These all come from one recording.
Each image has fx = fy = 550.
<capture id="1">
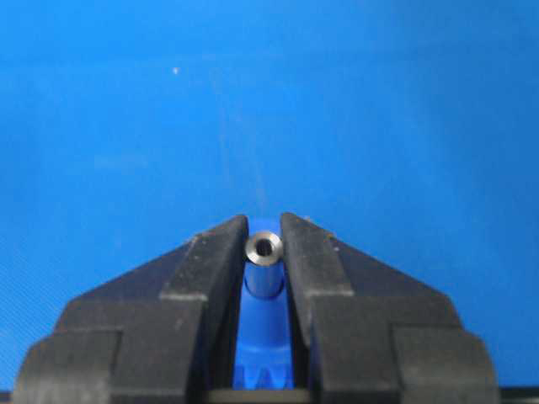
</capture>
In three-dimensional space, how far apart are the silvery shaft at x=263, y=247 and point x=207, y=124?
approximately 131 mm
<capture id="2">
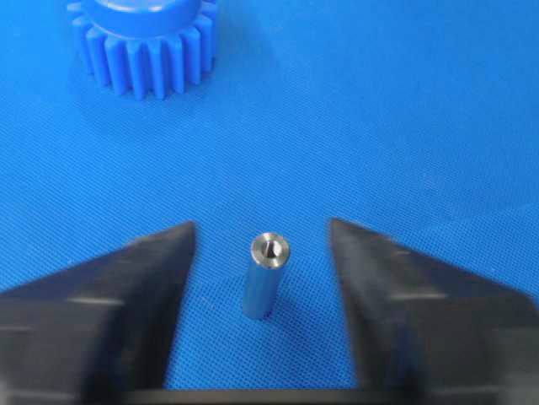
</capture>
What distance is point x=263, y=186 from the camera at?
approximately 228 mm
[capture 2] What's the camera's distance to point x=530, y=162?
approximately 248 mm
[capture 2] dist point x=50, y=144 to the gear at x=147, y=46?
approximately 58 mm
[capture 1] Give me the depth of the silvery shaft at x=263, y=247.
approximately 155 mm
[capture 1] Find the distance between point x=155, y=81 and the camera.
approximately 286 mm
